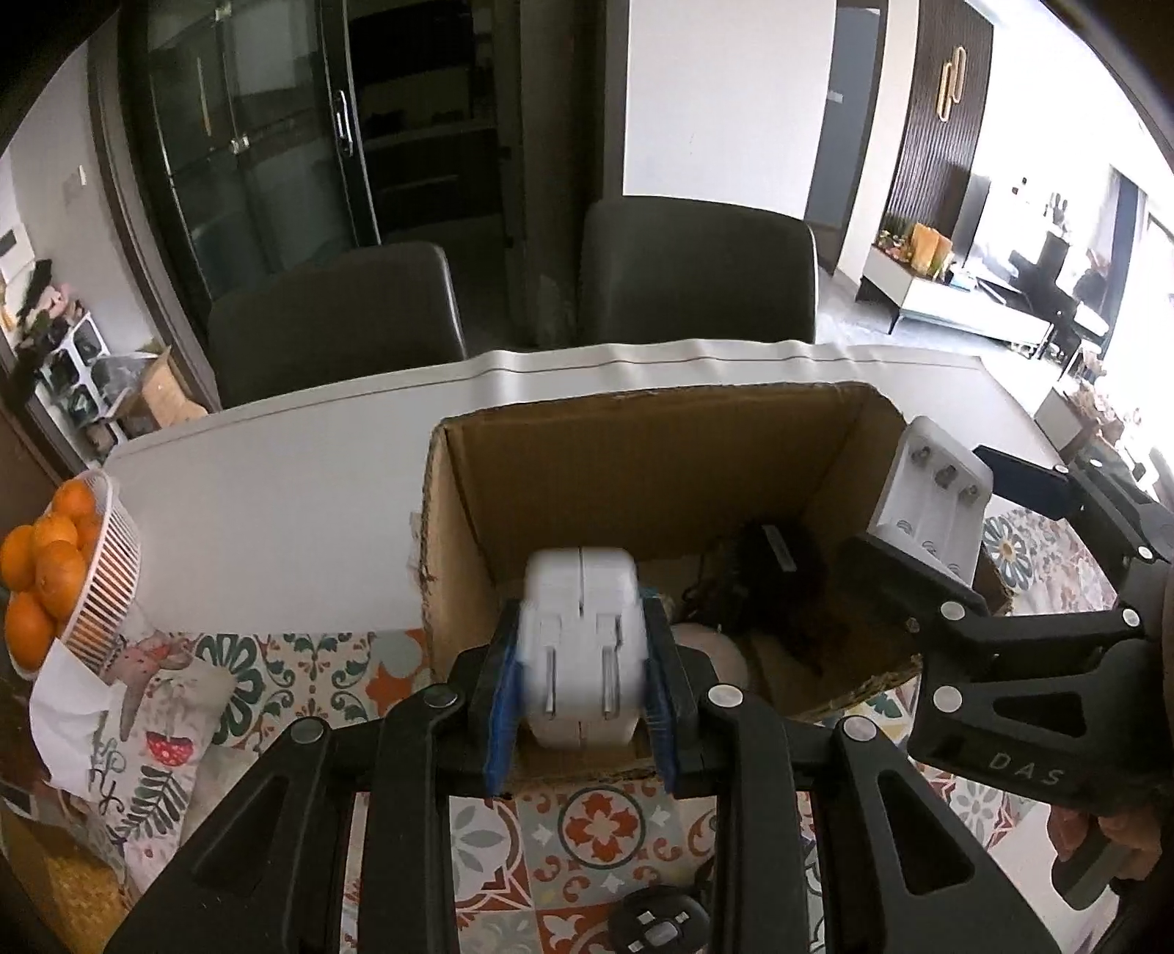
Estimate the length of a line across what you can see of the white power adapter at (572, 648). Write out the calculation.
True size ≈ 2.9 cm
Edges: (517, 648), (647, 648)
Apparent size = 647 − 517 = 130 px
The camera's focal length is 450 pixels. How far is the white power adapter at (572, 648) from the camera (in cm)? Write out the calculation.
Distance from the camera = focal length × true size ÷ apparent size = 450 × 2.9 ÷ 130 = 10.0 cm
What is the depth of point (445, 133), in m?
2.061
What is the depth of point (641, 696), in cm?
9.0
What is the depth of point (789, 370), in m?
0.473
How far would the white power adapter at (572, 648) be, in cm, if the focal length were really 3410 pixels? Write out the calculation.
Distance from the camera = focal length × true size ÷ apparent size = 3410 × 2.9 ÷ 130 = 76.1 cm
